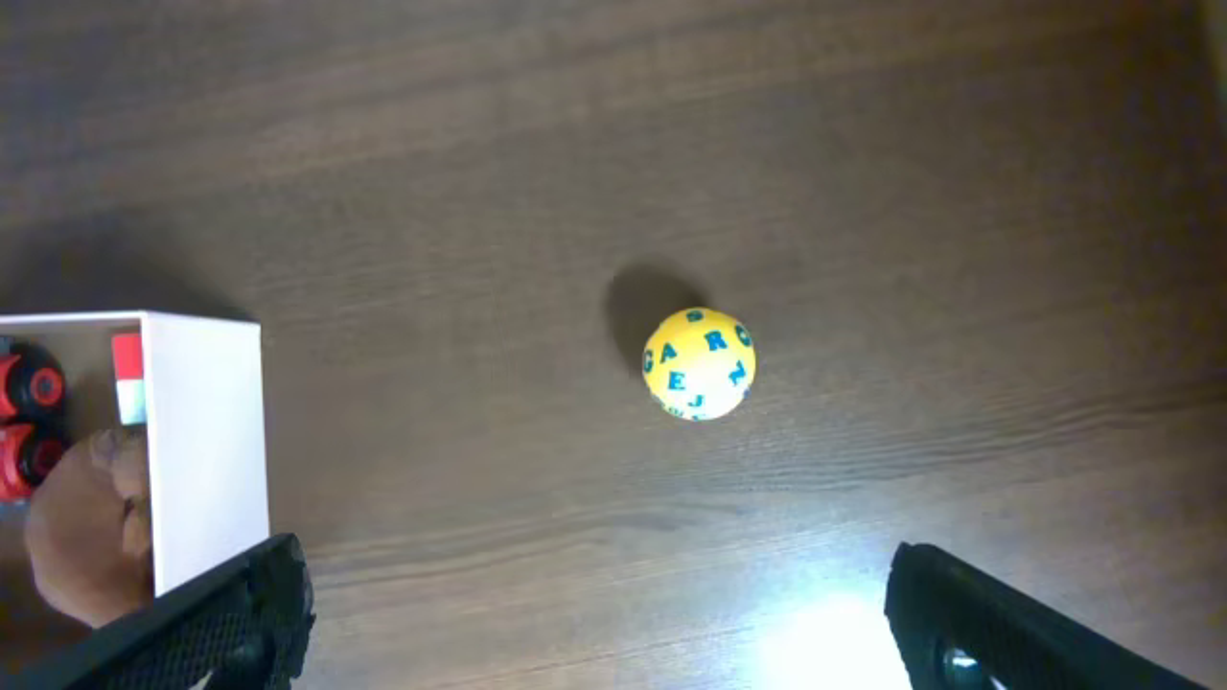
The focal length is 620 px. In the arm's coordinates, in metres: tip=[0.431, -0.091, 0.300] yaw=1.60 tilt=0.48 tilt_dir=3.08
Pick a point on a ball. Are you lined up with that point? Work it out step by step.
Ball: at (700, 363)
Going straight down, the gripper lands at: (585, 422)
Error right in the picture ≈ 0.062 m
Error up in the picture ≈ 0.037 m
Picture right, in the arm's axes = (cos(yaw), sin(yaw)) = (cos(1.60), sin(1.60)) = (-0.029, 1.000)
Picture up, in the arm's axes = (-sin(yaw), cos(yaw)) = (-1.000, -0.029)
Move = error right * picture right + error up * picture up = 0.062 * (-0.029, 1.000) + 0.037 * (-1.000, -0.029) = (-0.039, 0.061) m
New position = tip + move = (0.431, -0.091) + (-0.039, 0.061) = (0.392, -0.030) m
Length of the move = sqrt((-0.039)^2 + 0.061^2) = 0.072 m
Lined up (within 0.02 m)? 0.072 >= 0.02, so no
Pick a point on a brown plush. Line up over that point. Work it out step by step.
Brown plush: at (87, 526)
Going straight down, the gripper lands at: (585, 422)
Error right in the picture ≈ -0.261 m
Error up in the picture ≈ -0.051 m
Picture right, in the arm's axes = (cos(yaw), sin(yaw)) = (cos(1.60), sin(1.60)) = (-0.029, 1.000)
Picture up, in the arm's axes = (-sin(yaw), cos(yaw)) = (-1.000, -0.029)
Move = error right * picture right + error up * picture up = -0.261 * (-0.029, 1.000) + (-0.051) * (-1.000, -0.029) = (0.059, -0.260) m
New position = tip + move = (0.431, -0.091) + (0.059, -0.260) = (0.490, -0.351) m
Length of the move = sqrt(0.059^2 + (-0.260)^2) = 0.267 m
Already lined up (within 0.02 m)? 0.267 >= 0.02, so no
